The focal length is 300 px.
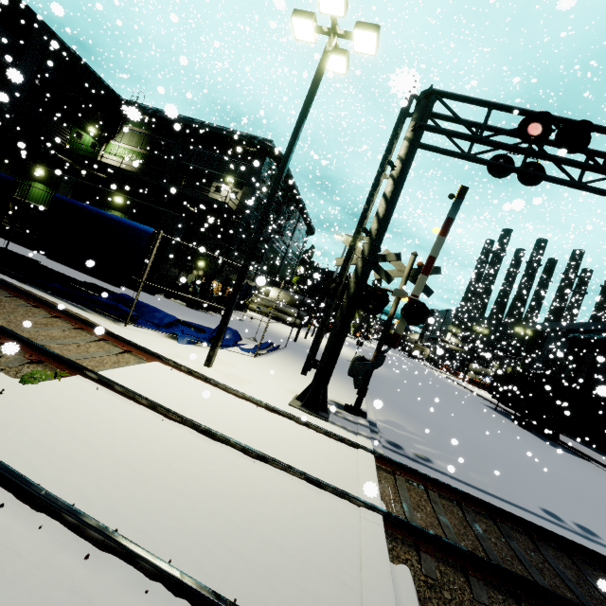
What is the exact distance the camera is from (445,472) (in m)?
7.82

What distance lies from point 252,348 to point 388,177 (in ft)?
26.4

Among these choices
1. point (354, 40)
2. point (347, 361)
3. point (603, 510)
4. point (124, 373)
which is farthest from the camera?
point (347, 361)

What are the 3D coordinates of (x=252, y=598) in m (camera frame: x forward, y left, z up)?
(2.55, 0.43, -2.49)

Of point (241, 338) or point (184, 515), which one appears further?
point (241, 338)

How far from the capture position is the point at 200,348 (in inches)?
406

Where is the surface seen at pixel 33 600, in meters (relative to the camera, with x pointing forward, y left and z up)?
(2.01, 1.78, -1.97)

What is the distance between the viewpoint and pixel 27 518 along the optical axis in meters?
2.51

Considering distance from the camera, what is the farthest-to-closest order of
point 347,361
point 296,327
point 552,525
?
point 296,327 → point 347,361 → point 552,525

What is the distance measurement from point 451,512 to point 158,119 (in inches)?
1311

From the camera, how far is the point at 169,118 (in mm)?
26609

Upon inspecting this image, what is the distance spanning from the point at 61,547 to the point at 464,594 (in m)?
4.49

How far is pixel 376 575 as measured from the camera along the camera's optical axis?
325 centimetres

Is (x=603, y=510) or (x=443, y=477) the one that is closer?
(x=443, y=477)

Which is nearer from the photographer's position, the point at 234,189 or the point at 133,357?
the point at 133,357

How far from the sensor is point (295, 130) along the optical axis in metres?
8.20

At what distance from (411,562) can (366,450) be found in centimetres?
249

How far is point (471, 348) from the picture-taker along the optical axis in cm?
6894

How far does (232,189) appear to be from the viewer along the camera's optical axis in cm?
2683

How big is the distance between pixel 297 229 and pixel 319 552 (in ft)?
140

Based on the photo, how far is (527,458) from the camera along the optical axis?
13.1m

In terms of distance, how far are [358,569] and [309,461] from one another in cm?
197

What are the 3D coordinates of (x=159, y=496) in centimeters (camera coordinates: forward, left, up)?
(325, 154, -208)
